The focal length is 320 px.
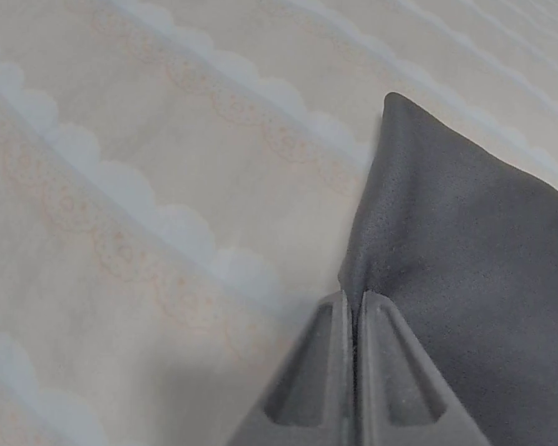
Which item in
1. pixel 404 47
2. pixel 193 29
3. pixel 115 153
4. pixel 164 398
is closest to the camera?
pixel 164 398

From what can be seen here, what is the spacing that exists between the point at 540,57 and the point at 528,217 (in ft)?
0.718

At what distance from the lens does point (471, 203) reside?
13.9 centimetres

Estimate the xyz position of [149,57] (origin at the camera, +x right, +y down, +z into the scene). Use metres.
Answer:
(-0.067, -0.076, 0.143)

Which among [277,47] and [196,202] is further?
[277,47]

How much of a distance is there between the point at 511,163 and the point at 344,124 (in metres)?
0.113

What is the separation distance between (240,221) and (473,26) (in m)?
0.259

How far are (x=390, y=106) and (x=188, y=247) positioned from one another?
0.118 meters

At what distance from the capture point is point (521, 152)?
17.1 cm

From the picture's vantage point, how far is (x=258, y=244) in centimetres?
12.8

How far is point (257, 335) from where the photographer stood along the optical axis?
11.8cm

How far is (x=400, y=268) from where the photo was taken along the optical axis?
0.405ft

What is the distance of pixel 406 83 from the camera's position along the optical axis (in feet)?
0.557

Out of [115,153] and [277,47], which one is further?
[277,47]

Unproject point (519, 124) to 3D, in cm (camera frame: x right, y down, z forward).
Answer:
(16.8, -6.2, 18.0)

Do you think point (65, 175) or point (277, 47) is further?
point (277, 47)

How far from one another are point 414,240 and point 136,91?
0.138 meters

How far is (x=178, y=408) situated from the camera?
0.346 feet

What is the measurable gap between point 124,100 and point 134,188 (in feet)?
0.140

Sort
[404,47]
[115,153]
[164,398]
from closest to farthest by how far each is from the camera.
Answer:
[164,398] → [115,153] → [404,47]

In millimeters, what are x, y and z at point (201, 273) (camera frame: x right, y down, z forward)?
(-28, 18, 121)

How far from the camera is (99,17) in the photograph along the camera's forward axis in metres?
0.145

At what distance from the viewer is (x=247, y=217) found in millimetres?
130
